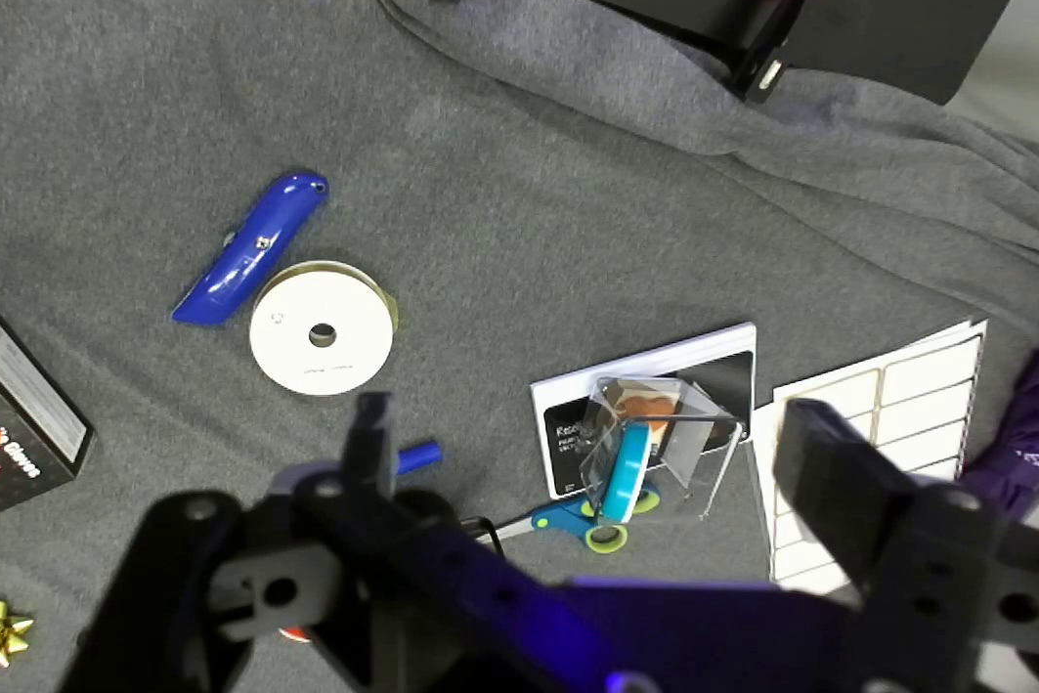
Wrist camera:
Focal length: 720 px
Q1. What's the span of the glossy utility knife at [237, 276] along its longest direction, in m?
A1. 0.135m

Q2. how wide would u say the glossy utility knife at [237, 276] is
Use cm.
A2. 3.3cm

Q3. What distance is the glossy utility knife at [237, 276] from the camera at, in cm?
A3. 49.1cm

